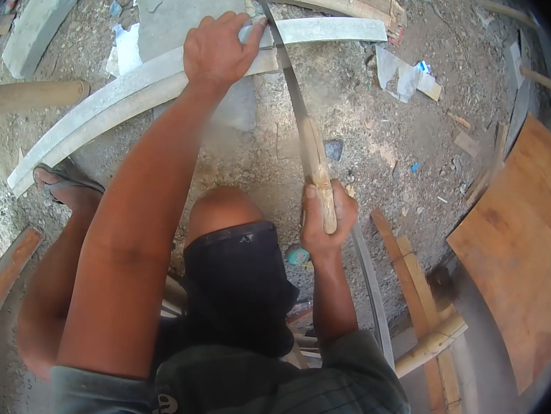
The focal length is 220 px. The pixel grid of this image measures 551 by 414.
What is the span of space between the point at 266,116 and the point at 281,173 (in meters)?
0.148

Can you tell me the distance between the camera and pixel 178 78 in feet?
0.897

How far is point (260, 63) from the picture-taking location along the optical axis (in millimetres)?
282

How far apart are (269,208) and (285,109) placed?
0.260m

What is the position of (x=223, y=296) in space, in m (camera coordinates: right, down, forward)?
(-0.084, 0.146, 0.329)

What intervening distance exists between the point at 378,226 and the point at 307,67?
51.2 centimetres

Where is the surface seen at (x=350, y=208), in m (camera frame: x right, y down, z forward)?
(0.092, 0.002, 0.256)

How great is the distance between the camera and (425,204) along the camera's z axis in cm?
75.4

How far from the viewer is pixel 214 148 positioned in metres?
0.483

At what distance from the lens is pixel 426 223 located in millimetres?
818

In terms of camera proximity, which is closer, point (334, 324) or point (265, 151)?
point (334, 324)

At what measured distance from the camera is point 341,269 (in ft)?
1.086

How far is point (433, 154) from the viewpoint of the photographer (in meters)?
0.635

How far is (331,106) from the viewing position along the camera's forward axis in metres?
0.476

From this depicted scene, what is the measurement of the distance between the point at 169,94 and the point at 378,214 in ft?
2.185

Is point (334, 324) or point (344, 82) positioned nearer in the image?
point (334, 324)

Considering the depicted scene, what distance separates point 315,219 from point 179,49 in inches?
12.40

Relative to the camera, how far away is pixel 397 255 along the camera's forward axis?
1.833 feet

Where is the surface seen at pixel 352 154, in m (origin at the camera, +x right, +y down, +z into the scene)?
(0.211, -0.144, 0.560)

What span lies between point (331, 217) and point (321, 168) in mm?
60
